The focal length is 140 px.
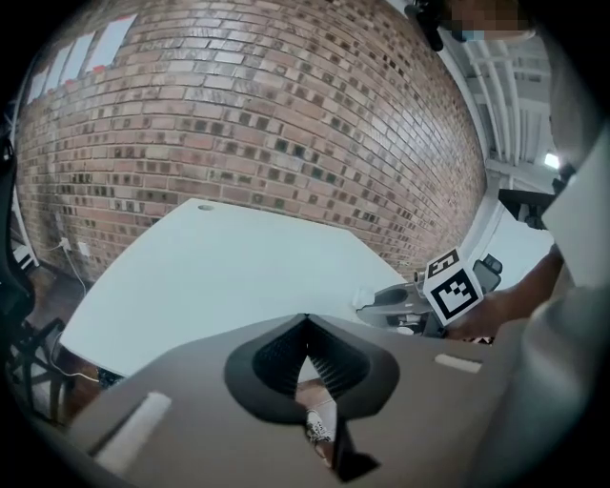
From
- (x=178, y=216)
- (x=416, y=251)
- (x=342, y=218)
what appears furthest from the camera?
(x=416, y=251)

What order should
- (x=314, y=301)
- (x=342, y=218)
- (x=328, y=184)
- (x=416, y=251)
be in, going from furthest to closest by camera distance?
(x=416, y=251) > (x=342, y=218) > (x=328, y=184) > (x=314, y=301)

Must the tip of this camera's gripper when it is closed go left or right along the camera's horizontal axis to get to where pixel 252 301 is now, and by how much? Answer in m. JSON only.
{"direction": "left", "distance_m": 0.091}

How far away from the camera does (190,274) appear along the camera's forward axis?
0.205 metres

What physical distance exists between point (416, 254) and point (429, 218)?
420 mm

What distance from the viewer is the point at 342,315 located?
248 millimetres

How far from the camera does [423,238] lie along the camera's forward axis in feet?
3.967

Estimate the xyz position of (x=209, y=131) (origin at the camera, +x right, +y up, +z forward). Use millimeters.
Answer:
(-357, 423, 400)

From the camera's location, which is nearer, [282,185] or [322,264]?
[322,264]

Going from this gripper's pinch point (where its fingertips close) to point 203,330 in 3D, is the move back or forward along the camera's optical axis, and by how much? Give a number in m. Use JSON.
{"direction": "forward", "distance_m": 0.031}

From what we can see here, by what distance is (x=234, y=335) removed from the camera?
0.066m

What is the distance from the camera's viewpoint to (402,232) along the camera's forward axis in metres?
1.029

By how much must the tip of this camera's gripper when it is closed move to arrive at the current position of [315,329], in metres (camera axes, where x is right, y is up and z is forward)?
(0.000, -0.005, -0.022)

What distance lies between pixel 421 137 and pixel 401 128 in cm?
22.2

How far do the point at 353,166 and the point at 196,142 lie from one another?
0.696 metres

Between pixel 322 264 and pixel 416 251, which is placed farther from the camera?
pixel 416 251

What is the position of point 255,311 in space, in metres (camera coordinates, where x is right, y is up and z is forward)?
(-0.073, -0.103, 0.199)

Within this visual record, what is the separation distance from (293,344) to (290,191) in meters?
0.622

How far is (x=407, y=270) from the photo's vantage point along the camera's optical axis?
4.614ft

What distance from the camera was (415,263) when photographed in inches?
55.09

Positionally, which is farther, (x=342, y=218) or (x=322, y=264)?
(x=342, y=218)

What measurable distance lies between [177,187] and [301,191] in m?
0.539

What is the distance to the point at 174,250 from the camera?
0.762ft

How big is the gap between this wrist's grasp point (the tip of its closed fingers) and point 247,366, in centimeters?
7.4

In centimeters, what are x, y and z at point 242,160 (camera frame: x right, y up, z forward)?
(-24.4, 32.8, 49.9)

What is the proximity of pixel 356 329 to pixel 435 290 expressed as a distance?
151 mm

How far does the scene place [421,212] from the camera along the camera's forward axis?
0.997 meters
